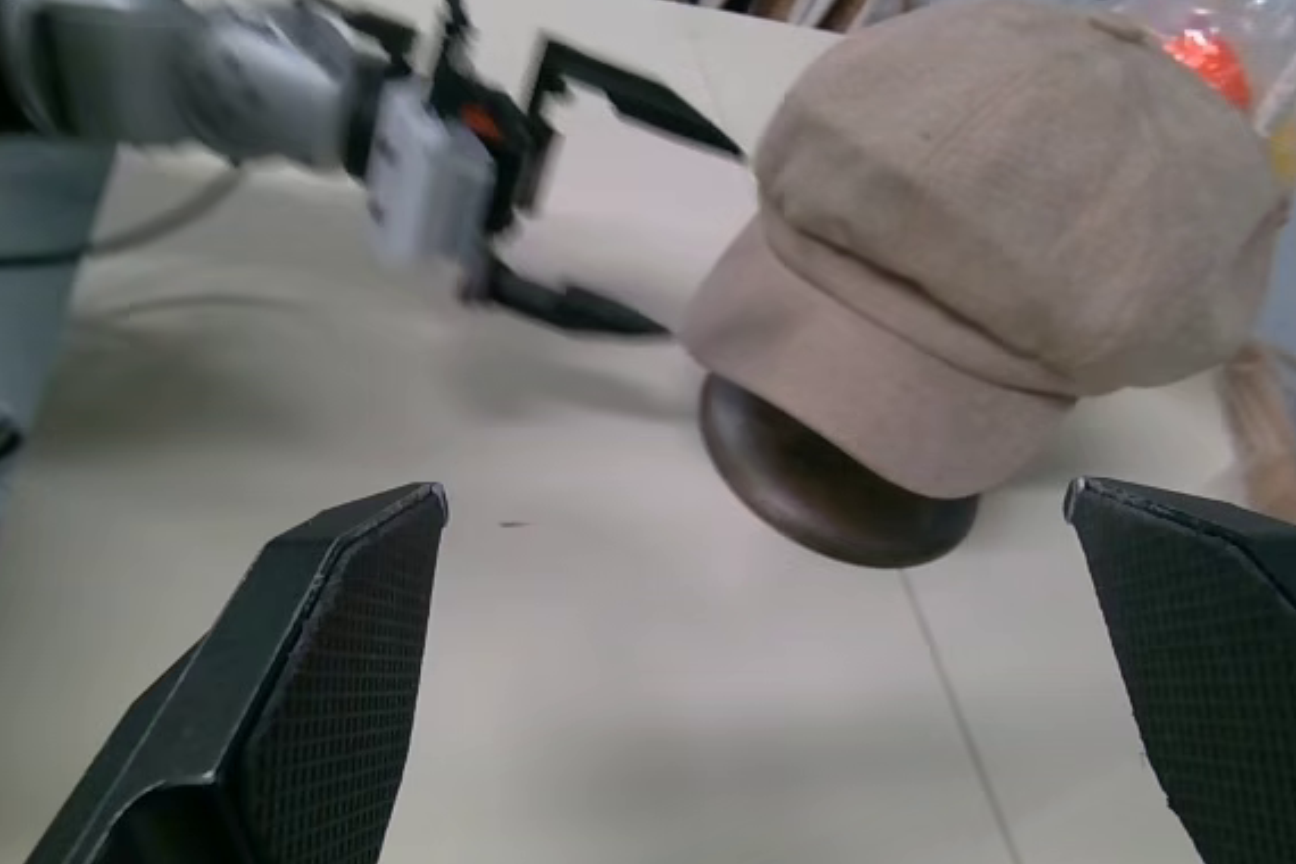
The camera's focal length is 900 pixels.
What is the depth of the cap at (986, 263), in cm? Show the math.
Physical size ≈ 18.2 cm
Edges: (865, 463), (1132, 24)
Size in the image = sqrt((1132 - 865)^2 + (463 - 24)^2) = 514 px
Distance = focal length * physical size / size in the image = 900 * 18.2 / 514 = 31.9 cm
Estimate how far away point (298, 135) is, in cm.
33.7
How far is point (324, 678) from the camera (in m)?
0.07
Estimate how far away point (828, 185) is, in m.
0.33
